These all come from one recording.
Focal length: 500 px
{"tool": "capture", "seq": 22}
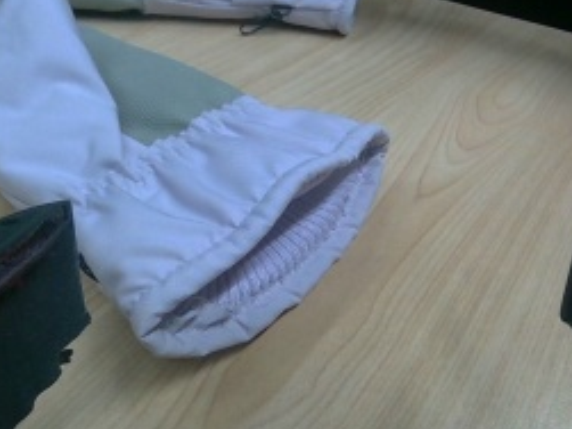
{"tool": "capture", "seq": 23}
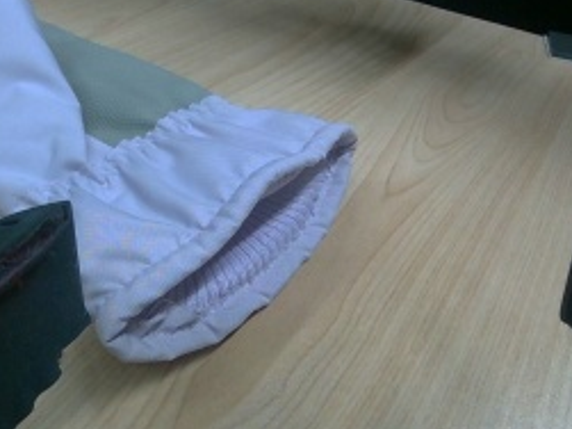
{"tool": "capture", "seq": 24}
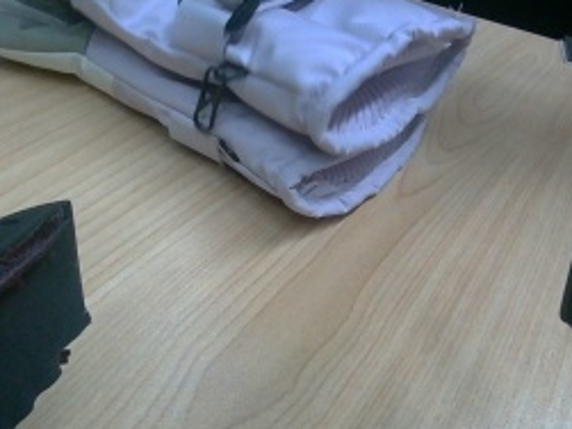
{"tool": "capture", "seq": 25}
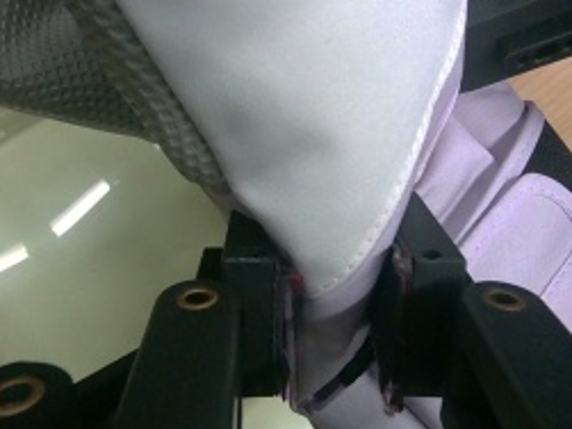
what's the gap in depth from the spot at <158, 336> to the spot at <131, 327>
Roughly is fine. 19 centimeters
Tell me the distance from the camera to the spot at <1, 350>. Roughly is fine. 23 centimeters
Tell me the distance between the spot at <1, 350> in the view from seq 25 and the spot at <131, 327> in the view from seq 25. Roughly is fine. 6 centimeters
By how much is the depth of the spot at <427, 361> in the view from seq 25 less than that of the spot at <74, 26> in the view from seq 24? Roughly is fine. 15 centimeters
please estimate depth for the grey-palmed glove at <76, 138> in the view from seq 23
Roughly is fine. 16 centimeters
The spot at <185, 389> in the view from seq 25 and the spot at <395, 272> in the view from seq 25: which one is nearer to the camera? the spot at <185, 389> in the view from seq 25
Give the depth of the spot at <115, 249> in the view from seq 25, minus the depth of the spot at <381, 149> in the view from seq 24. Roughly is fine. 5 centimeters
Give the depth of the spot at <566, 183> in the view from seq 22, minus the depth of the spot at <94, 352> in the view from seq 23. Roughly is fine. 8 centimeters
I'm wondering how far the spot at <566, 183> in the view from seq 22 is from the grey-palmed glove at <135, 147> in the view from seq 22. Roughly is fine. 18 centimeters
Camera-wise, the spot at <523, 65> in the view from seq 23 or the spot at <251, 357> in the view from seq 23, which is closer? the spot at <251, 357> in the view from seq 23
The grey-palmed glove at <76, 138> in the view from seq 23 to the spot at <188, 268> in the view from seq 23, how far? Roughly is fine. 7 centimeters
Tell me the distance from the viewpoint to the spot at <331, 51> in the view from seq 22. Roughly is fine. 31 centimeters
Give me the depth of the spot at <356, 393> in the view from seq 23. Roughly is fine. 14 centimeters
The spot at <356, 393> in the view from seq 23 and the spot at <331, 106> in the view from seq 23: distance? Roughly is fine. 16 centimeters
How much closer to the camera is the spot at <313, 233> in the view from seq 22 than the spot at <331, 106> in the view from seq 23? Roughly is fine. 10 centimeters
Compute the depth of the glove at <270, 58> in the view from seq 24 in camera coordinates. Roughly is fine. 16 centimeters
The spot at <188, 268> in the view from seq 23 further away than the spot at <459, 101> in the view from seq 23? no
